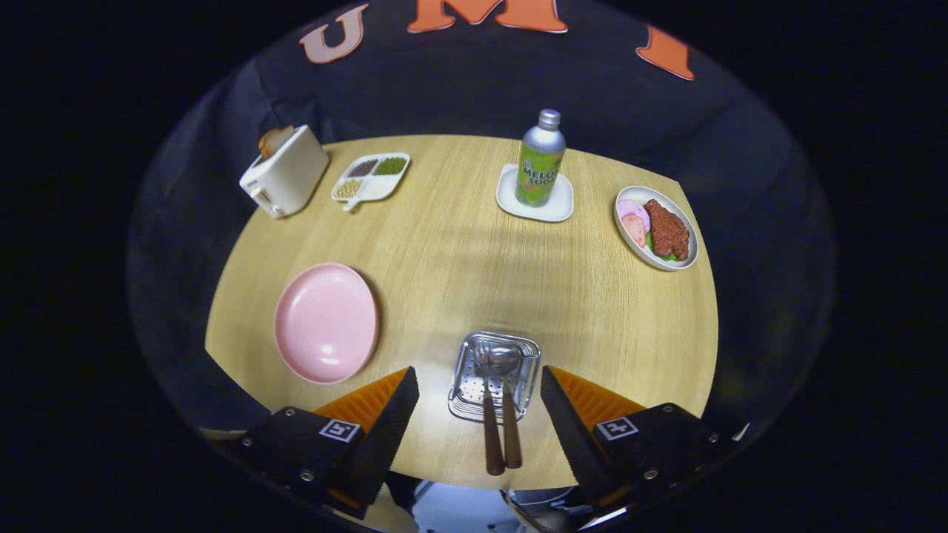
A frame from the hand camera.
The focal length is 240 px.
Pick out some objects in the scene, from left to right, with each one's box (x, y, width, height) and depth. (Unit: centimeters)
- pink plate: [274, 263, 103, 121]; 30.9 cm
- white divided dish: [330, 152, 80, 60]; 40.9 cm
- metal tray: [448, 331, 93, 94]; 25.6 cm
- white divided dish: [495, 164, 79, 58]; 38.6 cm
- green soda bottle: [515, 109, 51, 98]; 26.0 cm
- white divided dish: [613, 186, 85, 85]; 37.6 cm
- brown fried meat: [644, 199, 46, 62]; 32.5 cm

